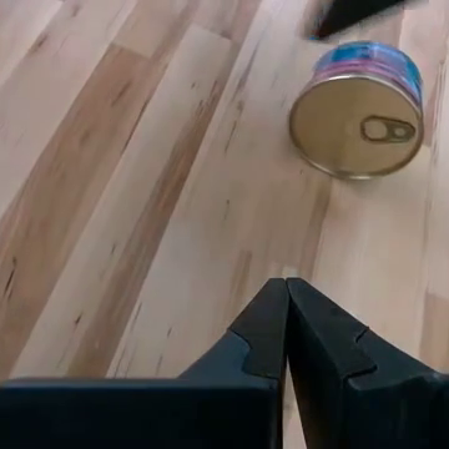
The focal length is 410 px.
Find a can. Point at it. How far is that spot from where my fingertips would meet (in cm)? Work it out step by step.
Where the fingertips would meet: pixel (289, 298), depth ≈ 11.0 cm
Can: pixel (356, 119), depth ≈ 25.7 cm
Ahead = object depth - fingertip depth = 25.7 - 11.0 = 14.7 cm
Right of the fingertips ≈ 5.6 cm
Down from the fingertips ≈ -8.8 cm
Straight-line distance = √(ahead² + right² + down²) = √(14.7² + 5.6² + (-8.8)²) = 18.0 cm
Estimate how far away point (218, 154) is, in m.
0.28
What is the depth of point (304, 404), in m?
0.08
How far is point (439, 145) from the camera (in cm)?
34.1
